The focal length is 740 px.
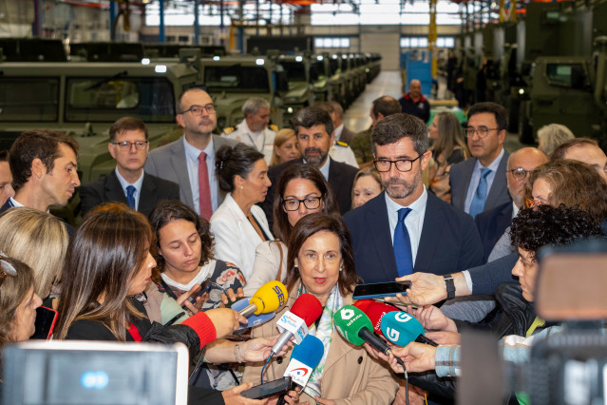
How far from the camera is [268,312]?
3.07m

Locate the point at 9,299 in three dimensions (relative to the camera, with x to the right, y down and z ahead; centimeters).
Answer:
(-94, 31, 238)

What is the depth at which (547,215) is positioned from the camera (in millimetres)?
2650

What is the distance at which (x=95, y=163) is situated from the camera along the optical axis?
7172mm

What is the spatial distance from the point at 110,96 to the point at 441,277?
6.39m

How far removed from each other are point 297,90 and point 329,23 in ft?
161

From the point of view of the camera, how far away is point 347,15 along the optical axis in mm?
62781

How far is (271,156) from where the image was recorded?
855 centimetres

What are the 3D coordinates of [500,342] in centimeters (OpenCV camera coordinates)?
(64, 46, 243)

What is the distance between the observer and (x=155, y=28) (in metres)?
59.9

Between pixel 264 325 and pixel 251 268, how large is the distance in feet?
4.11

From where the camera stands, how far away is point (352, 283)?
3572 millimetres

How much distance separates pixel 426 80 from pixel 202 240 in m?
24.0

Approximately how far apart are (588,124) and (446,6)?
49.1 m

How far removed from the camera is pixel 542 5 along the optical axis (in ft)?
65.9

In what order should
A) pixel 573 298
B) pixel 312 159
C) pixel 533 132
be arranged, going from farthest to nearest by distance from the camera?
pixel 533 132, pixel 312 159, pixel 573 298

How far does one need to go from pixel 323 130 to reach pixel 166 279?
7.28 ft

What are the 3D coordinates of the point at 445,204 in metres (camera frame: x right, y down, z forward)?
(0.74, 0.01, 3.90)

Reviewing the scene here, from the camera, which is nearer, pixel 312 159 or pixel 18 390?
pixel 18 390

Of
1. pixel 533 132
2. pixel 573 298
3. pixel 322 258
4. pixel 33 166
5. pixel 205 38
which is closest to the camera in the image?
pixel 573 298

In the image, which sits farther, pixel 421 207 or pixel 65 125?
pixel 65 125

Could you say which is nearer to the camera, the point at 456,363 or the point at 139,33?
the point at 456,363

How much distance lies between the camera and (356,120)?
24.4 metres
